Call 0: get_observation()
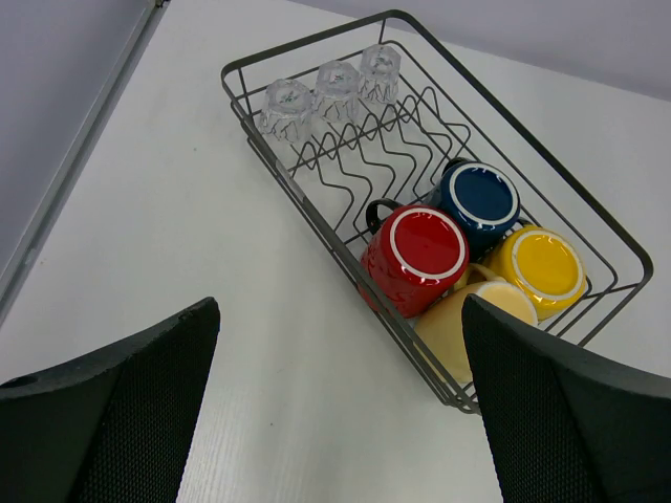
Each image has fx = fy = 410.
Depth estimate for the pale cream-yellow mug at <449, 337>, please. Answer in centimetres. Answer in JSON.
{"value_cm": 34.7}

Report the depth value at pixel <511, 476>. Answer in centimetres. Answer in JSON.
{"value_cm": 10.5}

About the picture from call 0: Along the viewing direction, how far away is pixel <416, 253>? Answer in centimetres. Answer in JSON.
{"value_cm": 35.3}

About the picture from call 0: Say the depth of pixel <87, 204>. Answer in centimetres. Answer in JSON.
{"value_cm": 43.4}

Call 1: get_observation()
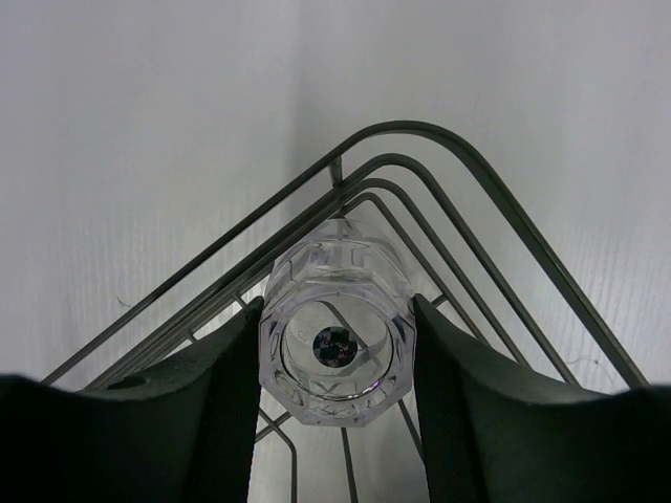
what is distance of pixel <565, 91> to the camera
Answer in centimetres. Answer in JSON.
{"value_cm": 19.9}

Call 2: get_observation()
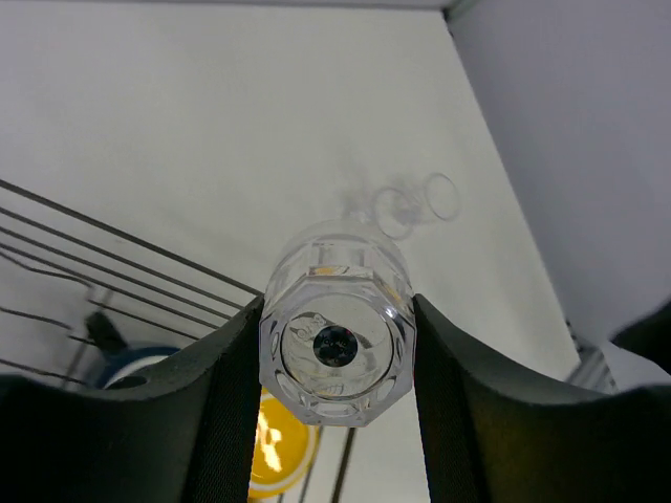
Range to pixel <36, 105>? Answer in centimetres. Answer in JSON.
{"value_cm": 35.8}

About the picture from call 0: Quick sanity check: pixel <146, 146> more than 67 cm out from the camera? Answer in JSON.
{"value": false}

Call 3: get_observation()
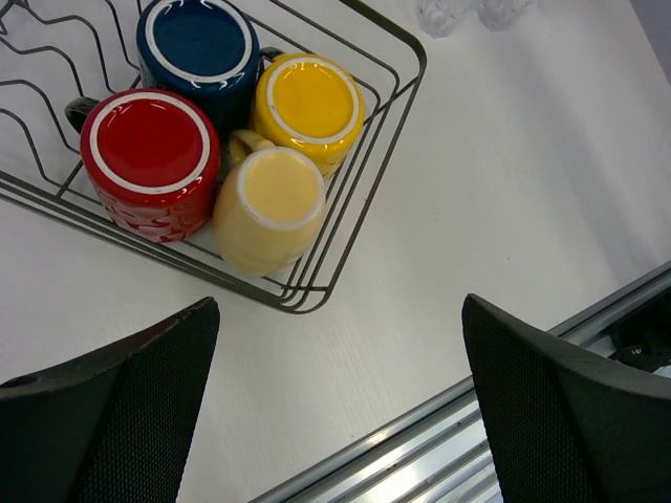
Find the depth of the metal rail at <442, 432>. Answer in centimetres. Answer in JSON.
{"value_cm": 39.6}

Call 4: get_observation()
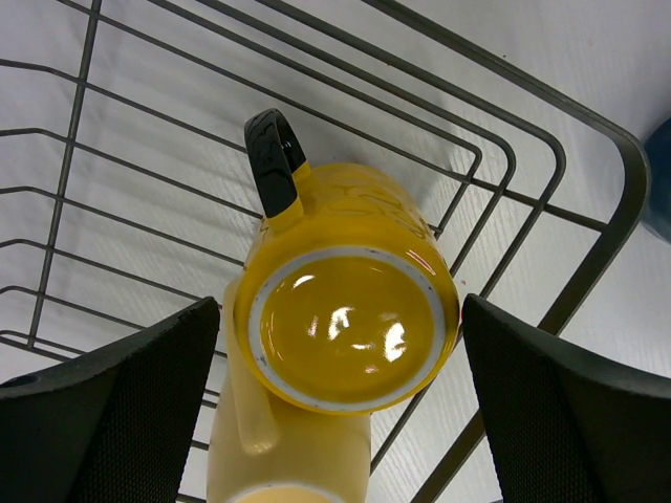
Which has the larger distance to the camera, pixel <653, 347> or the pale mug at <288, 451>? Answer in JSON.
{"value": "pixel <653, 347>"}

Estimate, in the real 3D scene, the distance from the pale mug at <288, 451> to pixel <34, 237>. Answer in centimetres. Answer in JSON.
{"value_cm": 19.7}

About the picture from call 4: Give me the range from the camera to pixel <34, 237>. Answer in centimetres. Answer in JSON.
{"value_cm": 23.5}

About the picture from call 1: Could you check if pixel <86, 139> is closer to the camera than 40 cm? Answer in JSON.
{"value": true}

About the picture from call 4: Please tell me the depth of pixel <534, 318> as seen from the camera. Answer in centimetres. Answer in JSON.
{"value_cm": 27.2}

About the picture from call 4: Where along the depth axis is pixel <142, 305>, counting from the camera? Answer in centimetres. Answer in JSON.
{"value_cm": 25.3}

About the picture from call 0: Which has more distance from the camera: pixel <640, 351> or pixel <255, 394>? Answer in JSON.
{"value": "pixel <640, 351>"}

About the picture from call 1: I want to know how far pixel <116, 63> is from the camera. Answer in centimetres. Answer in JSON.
{"value_cm": 18.9}

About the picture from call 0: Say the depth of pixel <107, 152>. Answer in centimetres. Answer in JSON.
{"value_cm": 46.4}

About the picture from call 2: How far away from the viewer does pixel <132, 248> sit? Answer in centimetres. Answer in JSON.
{"value_cm": 37.8}

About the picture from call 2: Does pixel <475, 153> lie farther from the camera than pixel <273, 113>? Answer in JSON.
{"value": true}

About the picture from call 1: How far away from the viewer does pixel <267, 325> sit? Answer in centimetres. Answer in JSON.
{"value_cm": 11.6}

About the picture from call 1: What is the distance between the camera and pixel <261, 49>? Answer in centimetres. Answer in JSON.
{"value_cm": 19.0}

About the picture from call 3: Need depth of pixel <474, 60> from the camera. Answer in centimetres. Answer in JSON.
{"value_cm": 50.4}

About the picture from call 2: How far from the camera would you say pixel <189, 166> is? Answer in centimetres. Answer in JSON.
{"value_cm": 42.4}

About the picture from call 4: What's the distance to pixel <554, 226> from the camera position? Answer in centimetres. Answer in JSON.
{"value_cm": 24.8}

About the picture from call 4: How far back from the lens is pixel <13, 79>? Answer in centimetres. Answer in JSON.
{"value_cm": 20.2}

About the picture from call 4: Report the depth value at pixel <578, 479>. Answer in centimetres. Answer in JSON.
{"value_cm": 7.5}

